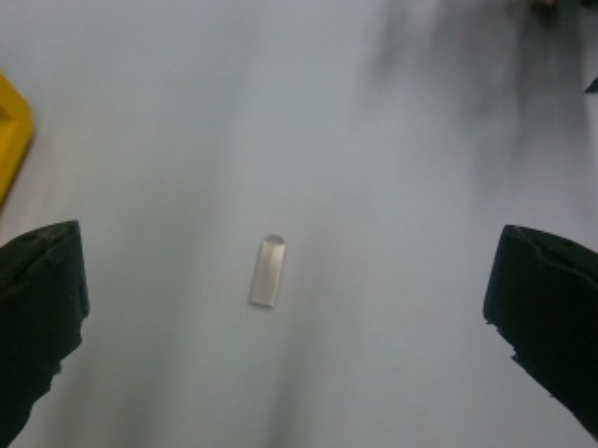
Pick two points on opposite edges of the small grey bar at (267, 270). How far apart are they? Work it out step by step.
Real size ~ 3.9 cm
Endpoints: (261, 304), (275, 234)
Size in pixels = sqrt((275 - 261)**2 + (304 - 234)**2) = 71 px
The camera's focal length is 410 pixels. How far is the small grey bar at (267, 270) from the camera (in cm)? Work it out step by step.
Depth = focal length * real size / size in pixels = 410 * 3.9 / 71 = 22.5 cm
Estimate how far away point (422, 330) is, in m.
0.197
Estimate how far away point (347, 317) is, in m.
0.203
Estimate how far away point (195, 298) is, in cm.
21.4
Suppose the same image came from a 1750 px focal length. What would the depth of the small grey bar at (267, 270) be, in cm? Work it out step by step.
Depth = focal length * real size / size in pixels = 1750 * 3.9 / 71 = 96.1 cm
